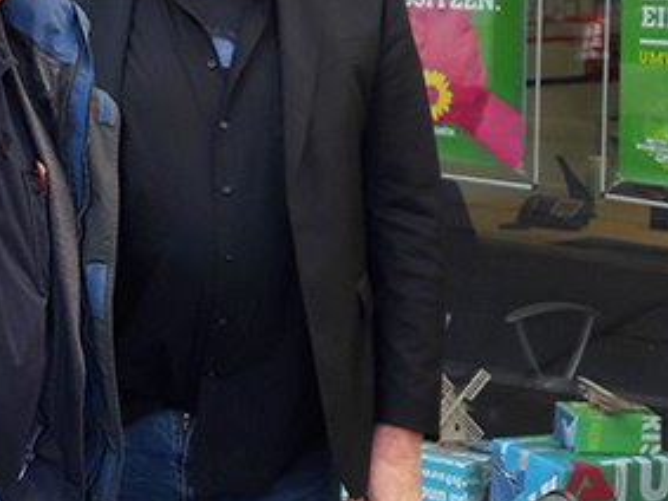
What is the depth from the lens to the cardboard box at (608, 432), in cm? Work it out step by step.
Edges: (553, 427), (662, 431)
True size across the line of sight ≈ 25.9 cm
Size in the image = √((662 - 553)² + (431 - 427)²) = 109 px
Focal length ≈ 2040 px
Distance = focal length · true size / size in the image = 2040 · 25.9 / 109 = 484.7 cm
